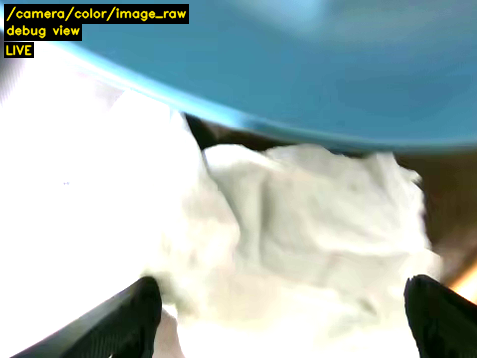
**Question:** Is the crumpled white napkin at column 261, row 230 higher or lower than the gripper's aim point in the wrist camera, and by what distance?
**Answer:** 1.8 centimeters up

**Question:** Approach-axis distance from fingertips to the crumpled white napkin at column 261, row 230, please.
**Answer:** ~0.7 centimeters

